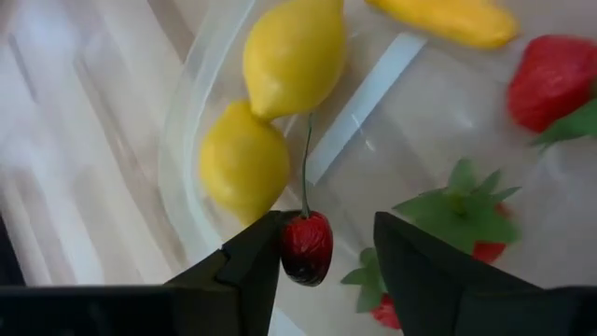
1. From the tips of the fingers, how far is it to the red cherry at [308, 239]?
About 15 mm.
